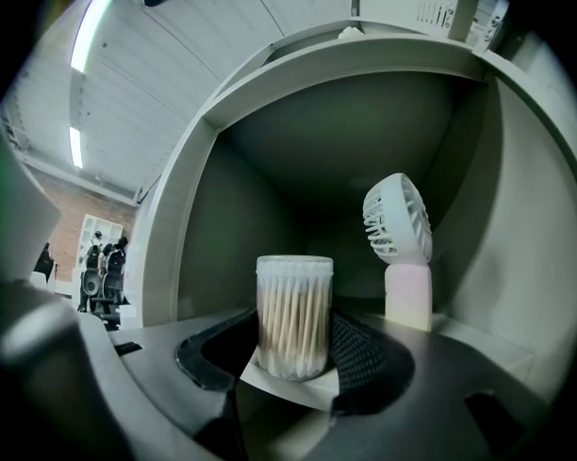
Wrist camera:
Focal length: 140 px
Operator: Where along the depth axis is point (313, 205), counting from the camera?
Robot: ~34.3 cm
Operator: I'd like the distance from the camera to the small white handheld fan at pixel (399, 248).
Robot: ~6.4 cm
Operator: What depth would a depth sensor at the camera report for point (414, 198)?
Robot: ~6.7 cm
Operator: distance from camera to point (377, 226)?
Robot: ~7.3 cm
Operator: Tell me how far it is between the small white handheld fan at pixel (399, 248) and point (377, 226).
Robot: ~1.7 cm
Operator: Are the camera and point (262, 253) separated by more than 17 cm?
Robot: yes
